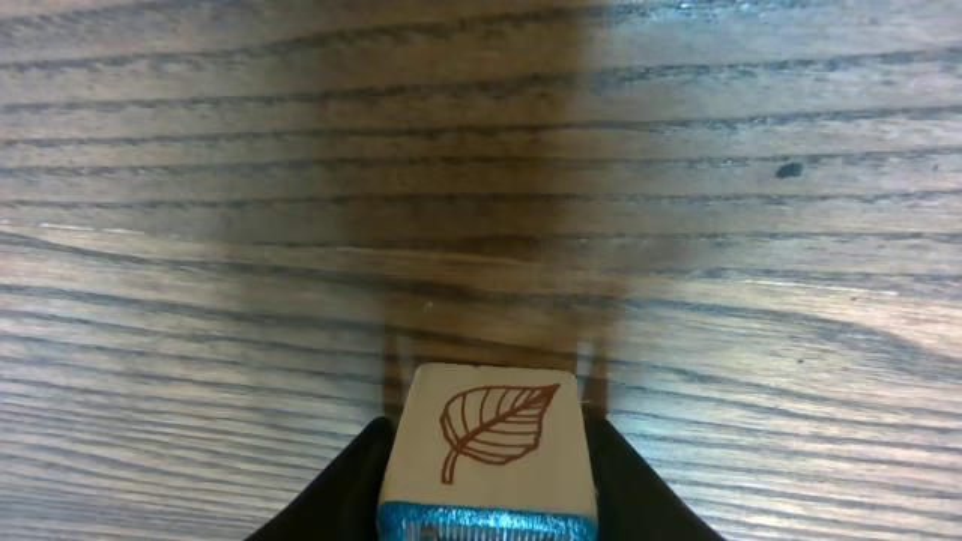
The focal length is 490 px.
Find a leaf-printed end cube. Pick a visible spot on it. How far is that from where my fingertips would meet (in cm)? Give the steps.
Where the fingertips would meet: pixel (478, 444), depth ≈ 9.5 cm
Leaf-printed end cube: pixel (489, 466), depth ≈ 7.1 cm
Forward = object depth − fingertip depth = 7.1 − 9.5 = -2.4 cm
Right of the fingertips ≈ 0.2 cm
Down from the fingertips ≈ -0.5 cm
Distance = √(forward² + right² + down²) = √((-2.4)² + 0.2² + (-0.5)²) = 2.5 cm
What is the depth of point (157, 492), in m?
0.115
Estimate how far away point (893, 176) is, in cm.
7.1
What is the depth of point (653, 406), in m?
0.093
